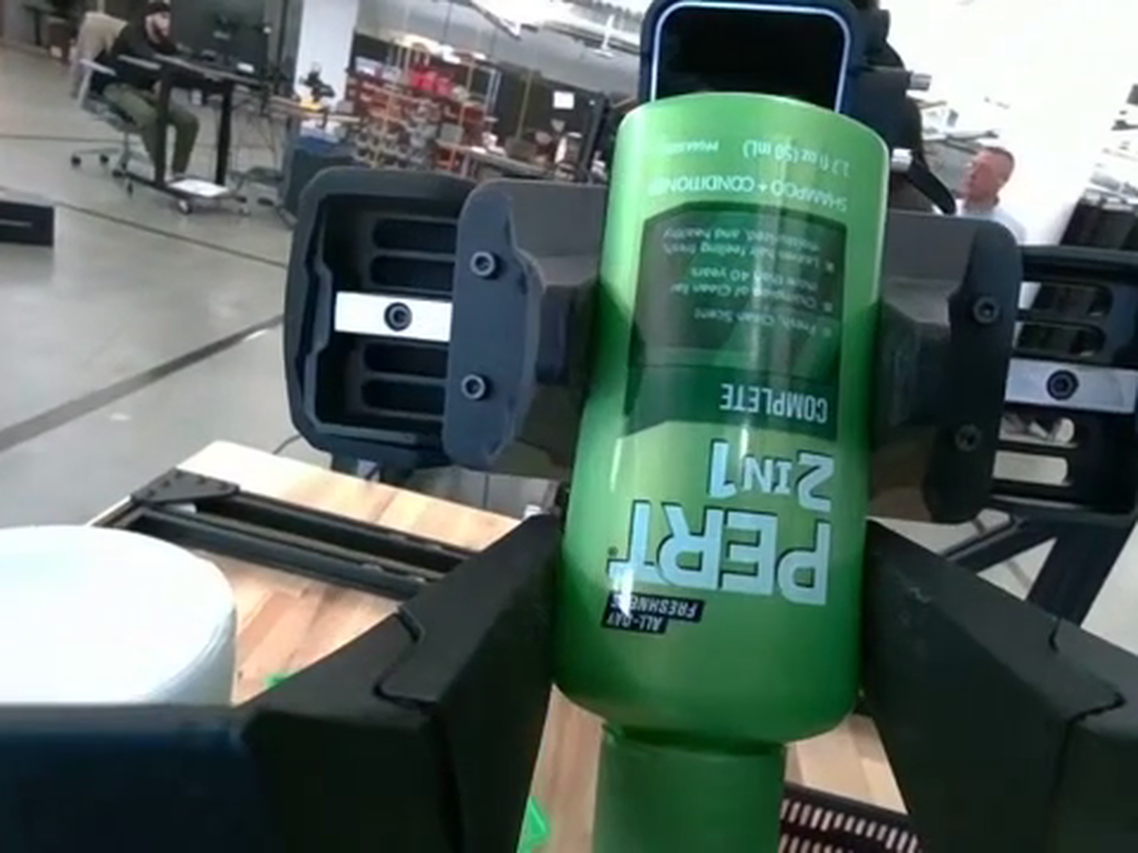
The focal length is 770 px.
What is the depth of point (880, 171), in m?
0.10
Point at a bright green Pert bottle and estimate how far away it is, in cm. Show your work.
Location: (712, 536)
Opposite edges: (575, 467), (867, 484)
Apparent size = √((867 − 575)² + (484 − 467)²) = 292 px
True size ≈ 3.6 cm
Depth = focal length × true size ÷ apparent size = 770 × 3.6 ÷ 292 = 9.5 cm
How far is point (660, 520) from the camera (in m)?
0.09
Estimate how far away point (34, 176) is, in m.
4.75
